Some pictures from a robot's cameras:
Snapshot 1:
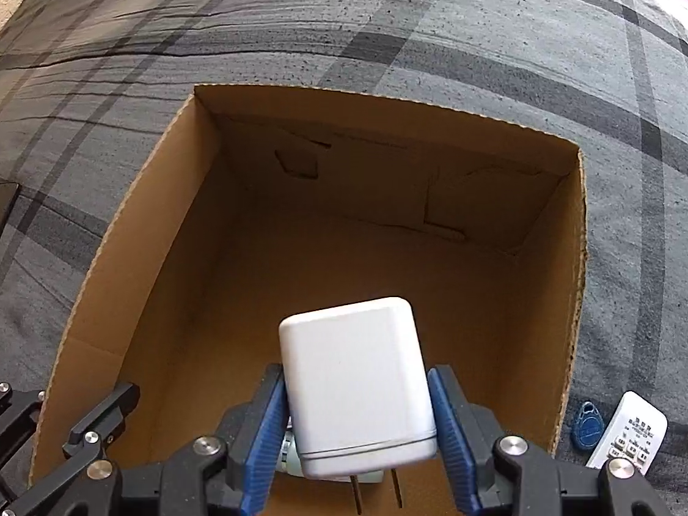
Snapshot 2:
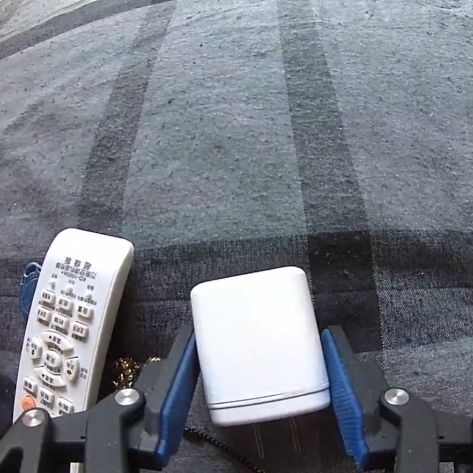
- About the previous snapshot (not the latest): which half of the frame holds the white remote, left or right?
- Right
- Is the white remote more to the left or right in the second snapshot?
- Left
